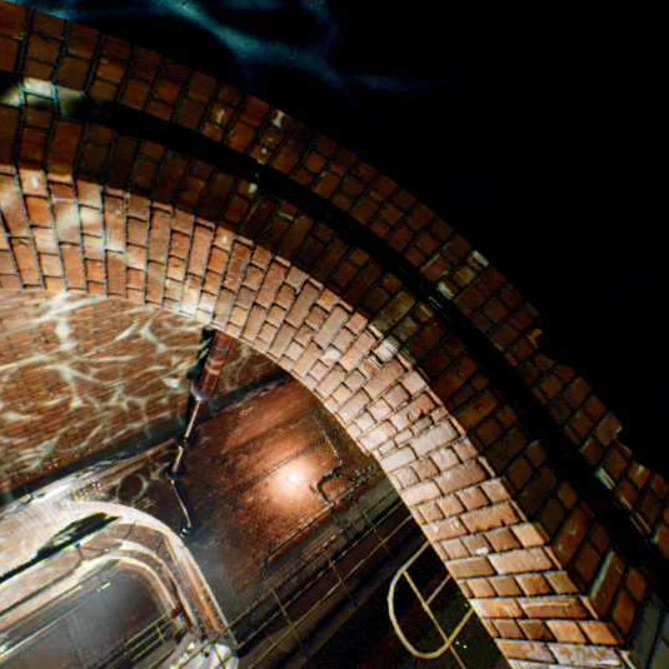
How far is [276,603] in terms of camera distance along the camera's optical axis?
378 inches

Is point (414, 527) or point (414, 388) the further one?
point (414, 527)

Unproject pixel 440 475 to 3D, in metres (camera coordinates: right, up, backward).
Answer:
(0.47, -0.62, -1.76)

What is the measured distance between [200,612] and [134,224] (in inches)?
540

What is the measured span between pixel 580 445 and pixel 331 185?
148 cm

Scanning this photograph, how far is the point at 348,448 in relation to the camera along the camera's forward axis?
12.4m

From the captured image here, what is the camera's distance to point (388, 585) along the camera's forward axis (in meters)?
8.54

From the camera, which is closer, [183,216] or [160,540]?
[183,216]

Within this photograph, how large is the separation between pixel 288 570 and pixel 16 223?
34.7 ft

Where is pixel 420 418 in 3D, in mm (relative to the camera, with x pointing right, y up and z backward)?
(371, -355, -1695)

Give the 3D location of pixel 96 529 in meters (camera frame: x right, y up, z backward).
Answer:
(-5.24, -4.32, -9.15)

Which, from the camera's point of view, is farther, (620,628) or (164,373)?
(164,373)

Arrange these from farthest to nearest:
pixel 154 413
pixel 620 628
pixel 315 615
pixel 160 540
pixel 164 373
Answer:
pixel 160 540 > pixel 315 615 > pixel 154 413 > pixel 164 373 > pixel 620 628

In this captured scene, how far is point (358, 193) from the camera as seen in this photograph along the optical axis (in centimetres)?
180

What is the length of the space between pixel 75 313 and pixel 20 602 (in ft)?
43.0

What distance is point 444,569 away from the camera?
365 inches

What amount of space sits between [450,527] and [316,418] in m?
10.9

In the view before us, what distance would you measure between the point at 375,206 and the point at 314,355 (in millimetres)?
760

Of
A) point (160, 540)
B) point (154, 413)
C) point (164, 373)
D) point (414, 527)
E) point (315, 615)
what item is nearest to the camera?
point (164, 373)

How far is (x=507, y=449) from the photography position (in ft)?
5.22

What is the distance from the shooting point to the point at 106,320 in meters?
3.82

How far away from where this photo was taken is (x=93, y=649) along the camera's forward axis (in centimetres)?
2622

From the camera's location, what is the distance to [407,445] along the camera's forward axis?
187cm
